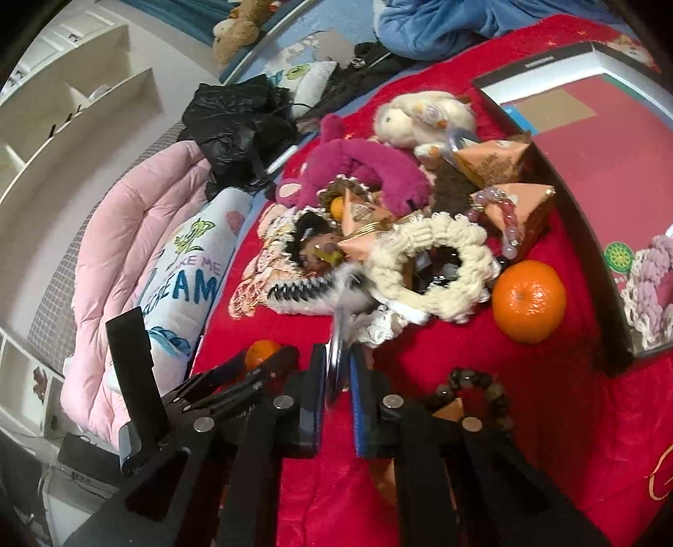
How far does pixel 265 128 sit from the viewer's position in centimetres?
72.4

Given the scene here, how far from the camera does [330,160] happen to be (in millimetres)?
272

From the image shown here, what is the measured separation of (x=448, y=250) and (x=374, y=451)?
109 mm

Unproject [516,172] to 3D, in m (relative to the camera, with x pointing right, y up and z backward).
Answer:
(0.110, 0.069, -0.119)

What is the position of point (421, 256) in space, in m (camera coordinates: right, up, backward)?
(0.049, 0.017, -0.141)

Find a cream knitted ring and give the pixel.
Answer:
(438, 261)

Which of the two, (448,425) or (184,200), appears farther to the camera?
(184,200)

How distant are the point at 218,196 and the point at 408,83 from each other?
57.1cm

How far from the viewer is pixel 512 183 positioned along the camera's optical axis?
11.3 cm

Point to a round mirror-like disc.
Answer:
(339, 358)

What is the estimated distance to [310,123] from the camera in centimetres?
76.2

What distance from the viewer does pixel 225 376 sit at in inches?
8.85

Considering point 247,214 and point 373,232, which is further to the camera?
point 247,214

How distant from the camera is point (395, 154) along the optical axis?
20.9 cm

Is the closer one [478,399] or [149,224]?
[478,399]

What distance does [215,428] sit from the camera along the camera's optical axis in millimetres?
65

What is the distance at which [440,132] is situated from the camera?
0.566ft

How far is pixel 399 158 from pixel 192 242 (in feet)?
1.674

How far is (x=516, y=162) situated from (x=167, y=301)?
532 millimetres

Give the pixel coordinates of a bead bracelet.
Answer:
[475, 387]

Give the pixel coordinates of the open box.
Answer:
(589,139)
